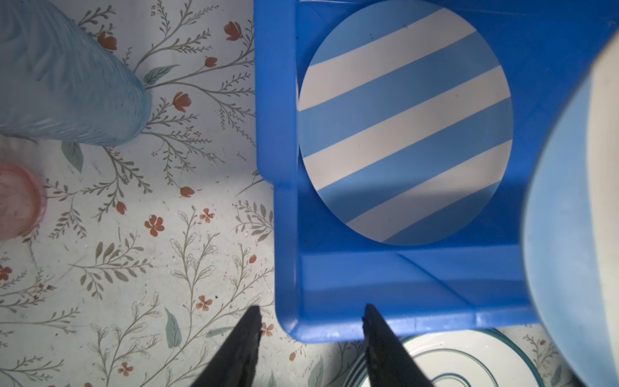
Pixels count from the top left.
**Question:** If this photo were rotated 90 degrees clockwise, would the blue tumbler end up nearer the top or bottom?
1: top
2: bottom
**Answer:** 1

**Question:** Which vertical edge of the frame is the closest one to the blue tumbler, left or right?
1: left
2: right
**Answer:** 1

